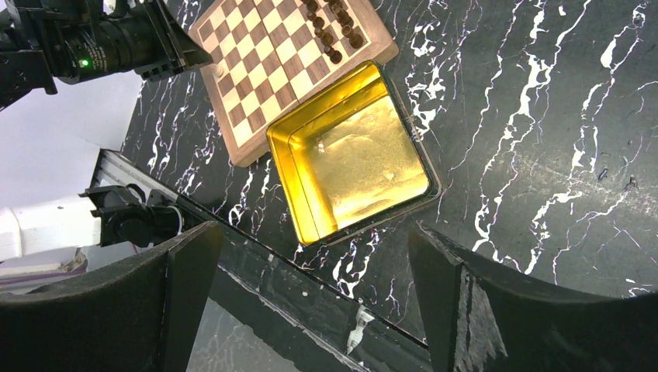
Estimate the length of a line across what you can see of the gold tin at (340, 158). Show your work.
Real size ≈ 17.3 cm
Edges: (283, 185), (411, 125)
Size in pixels = √((411 − 283)² + (185 − 125)²) = 141 px
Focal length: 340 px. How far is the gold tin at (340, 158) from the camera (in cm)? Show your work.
Depth = focal length × real size / size in pixels = 340 × 17.3 / 141 = 41.7 cm
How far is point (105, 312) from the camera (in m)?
0.072
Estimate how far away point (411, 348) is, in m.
0.378
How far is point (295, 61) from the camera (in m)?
0.469
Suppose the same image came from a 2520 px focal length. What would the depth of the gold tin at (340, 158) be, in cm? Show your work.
Depth = focal length × real size / size in pixels = 2520 × 17.3 / 141 = 309.2 cm
